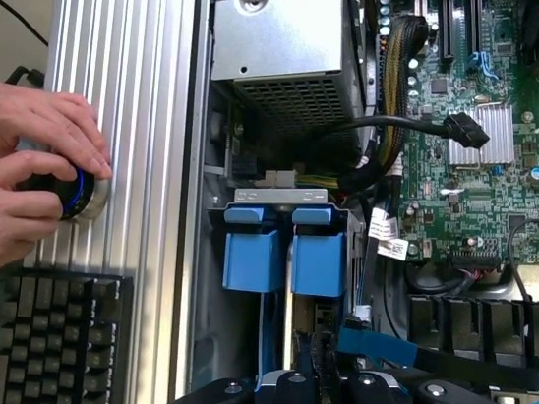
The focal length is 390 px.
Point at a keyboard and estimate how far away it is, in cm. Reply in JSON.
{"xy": [59, 371], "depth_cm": 33.8}
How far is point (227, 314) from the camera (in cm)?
21.2
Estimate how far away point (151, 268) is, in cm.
36.9
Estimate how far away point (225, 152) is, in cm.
20.1
